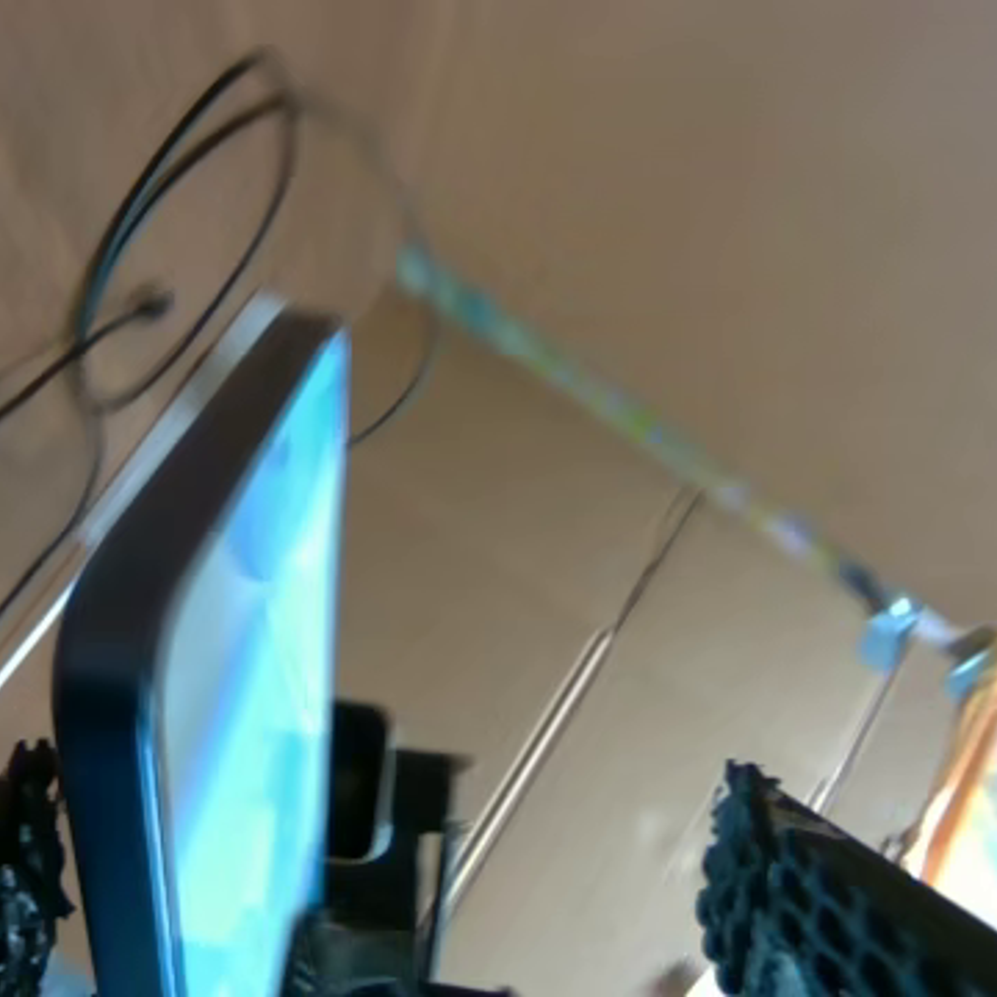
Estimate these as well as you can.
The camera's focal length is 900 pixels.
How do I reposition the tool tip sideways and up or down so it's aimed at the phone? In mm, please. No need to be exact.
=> Left: 15 millimetres, then up: 31 millimetres
